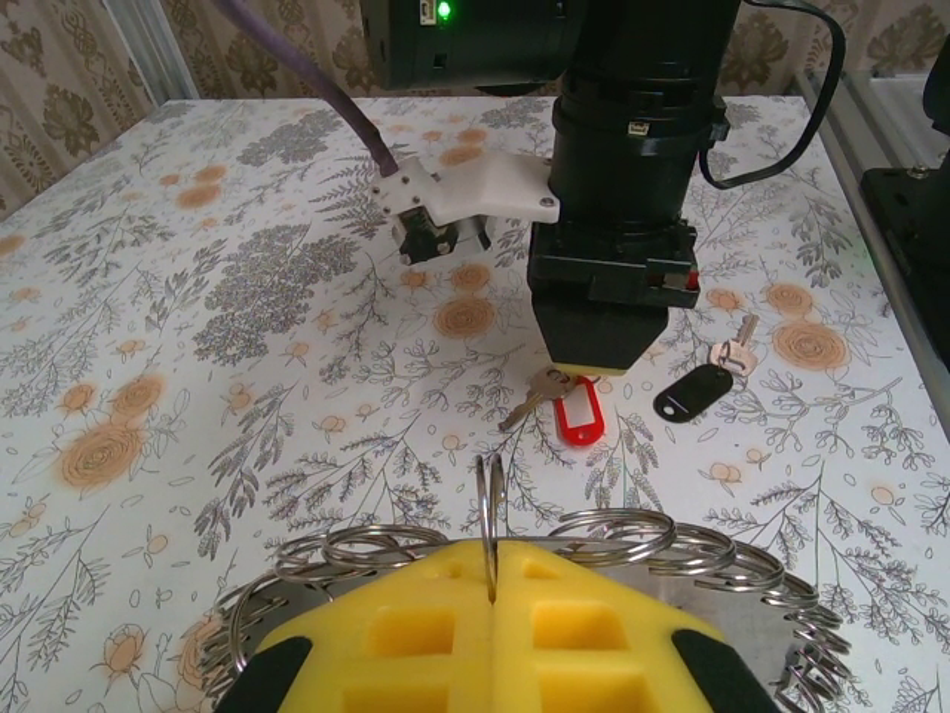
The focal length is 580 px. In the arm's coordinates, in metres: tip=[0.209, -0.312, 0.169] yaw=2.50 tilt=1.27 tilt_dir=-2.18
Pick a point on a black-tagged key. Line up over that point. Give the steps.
Black-tagged key: pixel (692, 392)
Where the gripper would land: below the picture
Offset right in the picture ≈ 0.094 m
Offset up in the picture ≈ 0.166 m
Picture right, in the arm's axes = (cos(yaw), sin(yaw)) = (cos(2.50), sin(2.50)) = (-0.801, 0.598)
Picture up, in the arm's axes = (-sin(yaw), cos(yaw)) = (-0.598, -0.801)
Move = offset right · picture right + offset up · picture up = 0.094 · (-0.801, 0.598) + 0.166 · (-0.598, -0.801) = (-0.175, -0.077) m
Target = tip + move = (0.209, -0.312) + (-0.175, -0.077) = (0.034, -0.389) m
Length of the move = √((-0.175)² + (-0.077)²) = 0.191 m
Lined up to begin with (within 0.02 m)? 0.191 ≥ 0.02, so no
